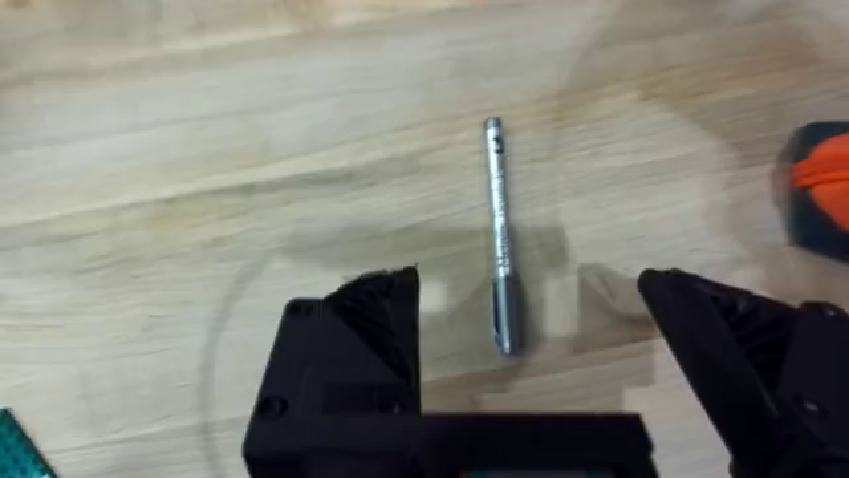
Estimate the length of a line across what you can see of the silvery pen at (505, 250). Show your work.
Actual size ≈ 14.3 cm
Edges: (499, 117), (510, 355)
Size in pixels = sqrt((510 - 499)^2 + (355 - 117)^2) = 238 px
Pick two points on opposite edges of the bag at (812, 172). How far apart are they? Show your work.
Actual size ≈ 8.1 cm
Edges: (812, 122), (812, 251)
Size in pixels = 251 - 122 = 129 px
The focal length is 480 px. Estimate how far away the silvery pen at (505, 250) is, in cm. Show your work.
Distance from the camera = focal length * actual size / size in pixels = 480 * 14.3 / 238 = 28.8 cm
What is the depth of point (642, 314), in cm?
29.0
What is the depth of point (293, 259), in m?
0.295
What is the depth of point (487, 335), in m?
0.289
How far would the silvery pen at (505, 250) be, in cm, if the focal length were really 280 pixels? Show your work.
Distance from the camera = focal length * actual size / size in pixels = 280 * 14.3 / 238 = 16.8 cm
